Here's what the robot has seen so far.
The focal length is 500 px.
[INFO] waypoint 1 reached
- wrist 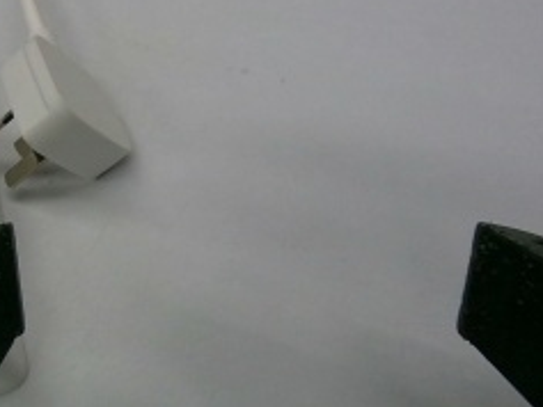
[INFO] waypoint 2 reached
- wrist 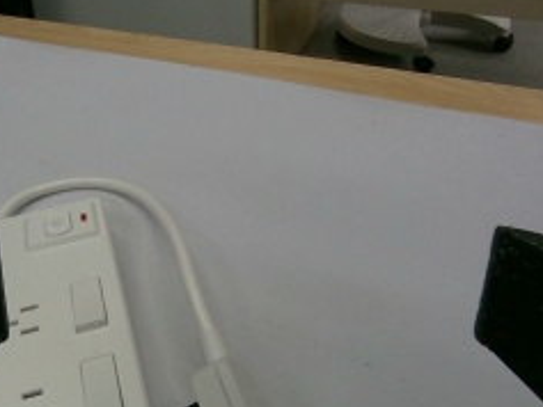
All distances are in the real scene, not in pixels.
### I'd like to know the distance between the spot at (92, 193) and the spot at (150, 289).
~9.3cm

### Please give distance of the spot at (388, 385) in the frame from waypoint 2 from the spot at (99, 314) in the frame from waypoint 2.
~12.5cm

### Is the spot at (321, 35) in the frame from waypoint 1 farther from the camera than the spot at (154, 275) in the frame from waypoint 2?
No

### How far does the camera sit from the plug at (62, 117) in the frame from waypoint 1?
~12.5cm

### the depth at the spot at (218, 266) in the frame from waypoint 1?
~13.5cm

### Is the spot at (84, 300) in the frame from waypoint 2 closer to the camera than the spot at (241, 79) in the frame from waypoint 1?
No

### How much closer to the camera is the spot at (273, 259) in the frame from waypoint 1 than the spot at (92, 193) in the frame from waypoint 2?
17.1cm

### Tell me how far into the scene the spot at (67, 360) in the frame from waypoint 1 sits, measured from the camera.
~11.8cm

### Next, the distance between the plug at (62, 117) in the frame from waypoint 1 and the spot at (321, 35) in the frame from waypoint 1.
~11.0cm

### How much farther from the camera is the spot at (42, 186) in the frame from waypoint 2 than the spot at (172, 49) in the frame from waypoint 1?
11.2cm

